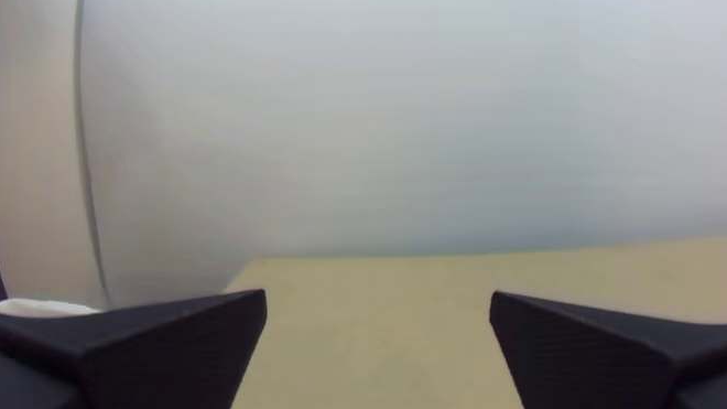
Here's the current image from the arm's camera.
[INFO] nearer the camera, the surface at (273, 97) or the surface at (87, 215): surface at (273, 97)
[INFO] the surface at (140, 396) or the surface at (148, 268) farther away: surface at (148, 268)
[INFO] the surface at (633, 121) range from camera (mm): 516
